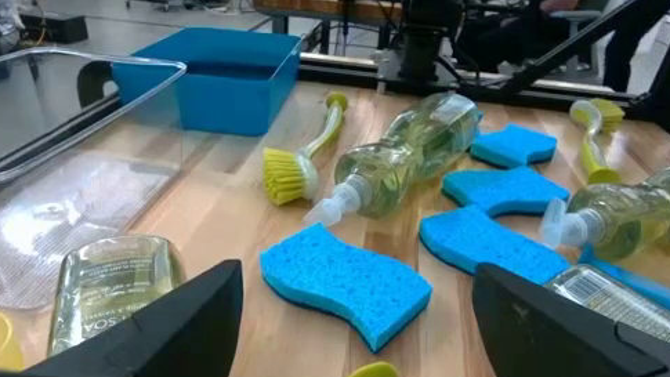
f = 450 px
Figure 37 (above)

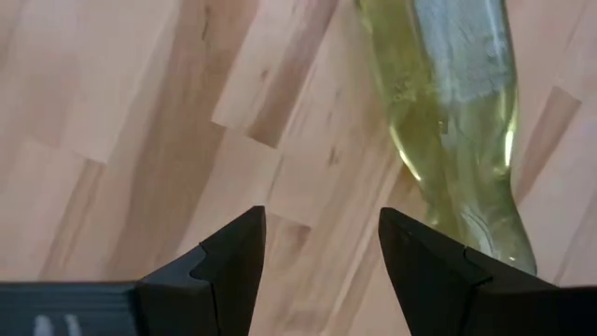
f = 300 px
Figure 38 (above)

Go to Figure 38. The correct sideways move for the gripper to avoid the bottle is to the left.
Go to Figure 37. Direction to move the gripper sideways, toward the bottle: left.
